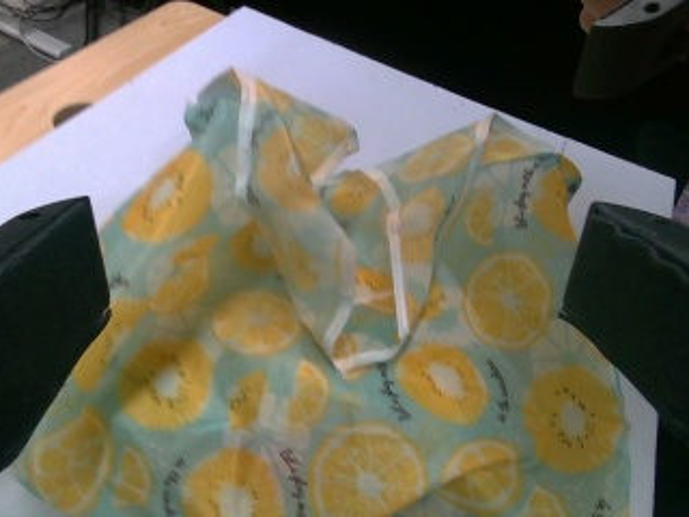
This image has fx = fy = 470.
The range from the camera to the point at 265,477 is 21cm.
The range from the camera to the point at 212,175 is 21cm.
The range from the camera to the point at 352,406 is 22cm.
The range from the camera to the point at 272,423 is 22cm.
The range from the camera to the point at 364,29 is 126cm.
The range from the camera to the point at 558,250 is 26cm.
